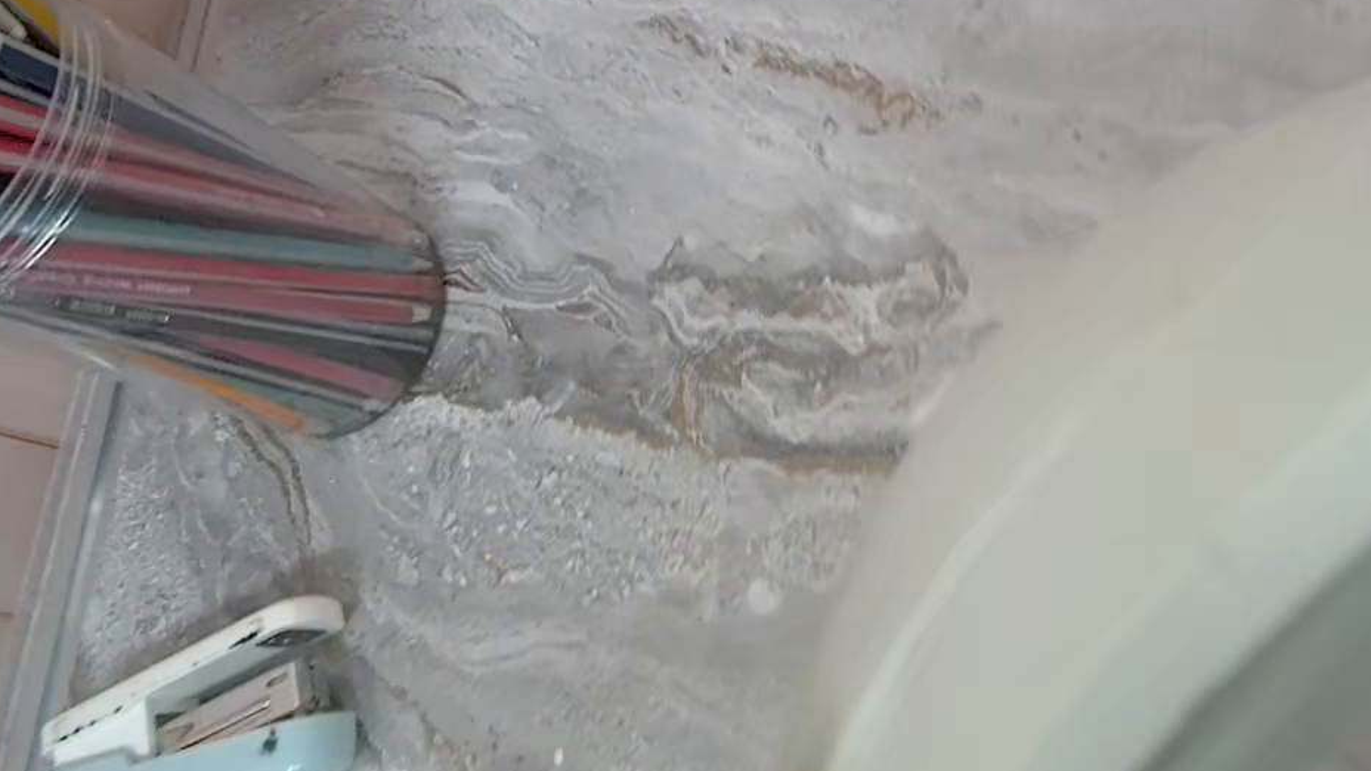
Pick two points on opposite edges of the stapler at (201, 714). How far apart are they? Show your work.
Physical size ≈ 9.5 cm
Opposite edges: (44, 754), (326, 684)
Size in the image = sqrt((326 - 44)^2 + (754 - 684)^2) = 291 px
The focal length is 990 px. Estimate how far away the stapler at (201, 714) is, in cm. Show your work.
Distance = focal length * physical size / size in the image = 990 * 9.5 / 291 = 32.3 cm
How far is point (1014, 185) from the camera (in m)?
0.313
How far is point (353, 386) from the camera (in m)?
0.341
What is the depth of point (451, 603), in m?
0.325
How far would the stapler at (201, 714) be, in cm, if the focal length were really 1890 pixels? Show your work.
Distance = focal length * physical size / size in the image = 1890 * 9.5 / 291 = 61.7 cm
